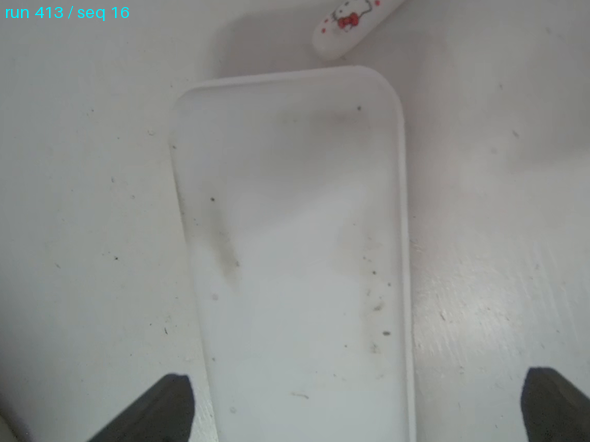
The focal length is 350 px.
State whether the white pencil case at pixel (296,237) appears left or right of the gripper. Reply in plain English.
Left, that's it.
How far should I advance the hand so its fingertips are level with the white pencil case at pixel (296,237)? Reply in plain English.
About 2.0 inches along the axis.
